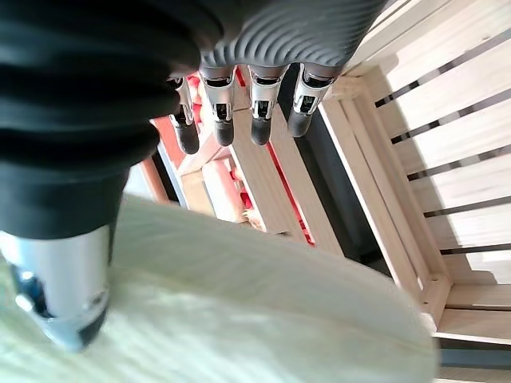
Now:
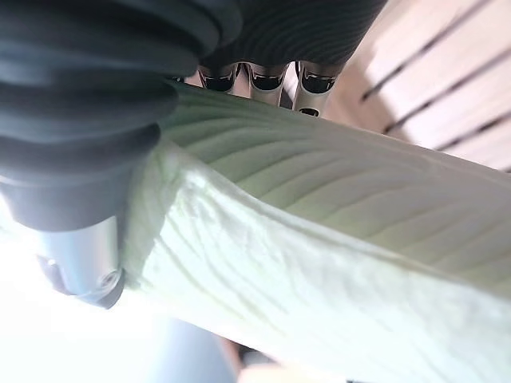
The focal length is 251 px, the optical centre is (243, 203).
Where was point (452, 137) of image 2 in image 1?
[451, 161]
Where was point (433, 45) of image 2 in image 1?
[452, 66]
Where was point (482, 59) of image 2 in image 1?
[497, 89]
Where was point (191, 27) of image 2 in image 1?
on the gripper
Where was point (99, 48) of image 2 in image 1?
on the gripper
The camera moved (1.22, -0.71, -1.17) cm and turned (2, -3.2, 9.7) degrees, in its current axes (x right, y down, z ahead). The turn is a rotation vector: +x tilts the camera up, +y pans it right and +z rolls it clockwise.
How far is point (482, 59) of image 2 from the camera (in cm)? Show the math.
Same point in image 1: (497, 89)
Lens distortion: small
Without the rotation = (497, 89) rotated by (-2, 3.2, -9.7) degrees = (498, 49)
Parallax in x = 498 − 482 = 16 px
Pixels from centre = 498 − 243 = 255 px
Depth = (focal length × move right − pixels from centre × move ahead) ÷ parallax = (251 × 1.22 − 255 × (-1.17)) ÷ 16 = (306.22 − (-298.35)) ÷ 16 = 604.57 ÷ 16 = 37.8 cm
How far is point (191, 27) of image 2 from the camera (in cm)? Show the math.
Same point in image 1: it moves with the camera, so can't triangulate
Estimated depth ≈ 4.9 cm
